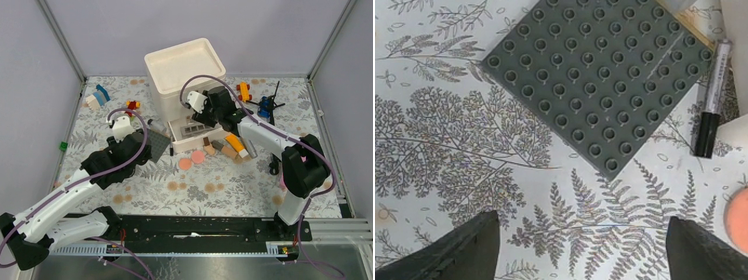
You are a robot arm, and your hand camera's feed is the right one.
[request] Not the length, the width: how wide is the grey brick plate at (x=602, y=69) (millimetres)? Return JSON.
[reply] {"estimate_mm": 127}
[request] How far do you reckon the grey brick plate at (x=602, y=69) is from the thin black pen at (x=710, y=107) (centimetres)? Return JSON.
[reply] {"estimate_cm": 8.5}
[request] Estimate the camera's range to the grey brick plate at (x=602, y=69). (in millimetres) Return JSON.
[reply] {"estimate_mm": 340}
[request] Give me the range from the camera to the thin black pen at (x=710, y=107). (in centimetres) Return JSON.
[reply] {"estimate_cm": 34.4}
